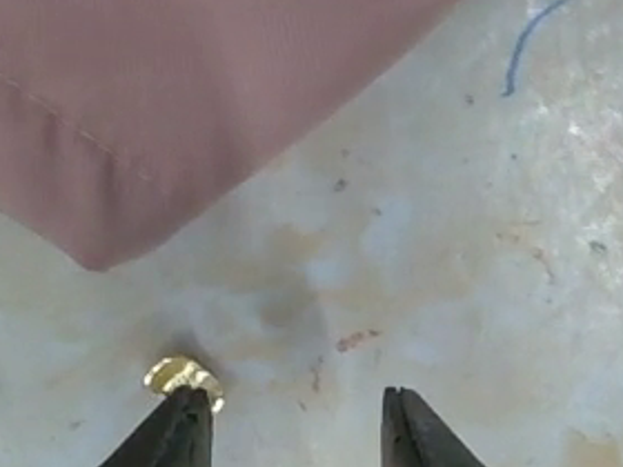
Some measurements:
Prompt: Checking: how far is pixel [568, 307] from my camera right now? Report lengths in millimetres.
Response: Its depth is about 178 millimetres.

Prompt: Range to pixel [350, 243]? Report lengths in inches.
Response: 6.8 inches.

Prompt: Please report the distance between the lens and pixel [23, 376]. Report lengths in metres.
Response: It's roughly 0.175 metres from the lens.

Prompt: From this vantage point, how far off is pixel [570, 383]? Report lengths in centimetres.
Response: Pixel [570, 383] sits about 18.1 centimetres away.

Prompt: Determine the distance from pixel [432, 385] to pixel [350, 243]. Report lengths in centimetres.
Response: The distance is about 3.2 centimetres.

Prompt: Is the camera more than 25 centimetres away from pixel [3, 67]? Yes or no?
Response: no

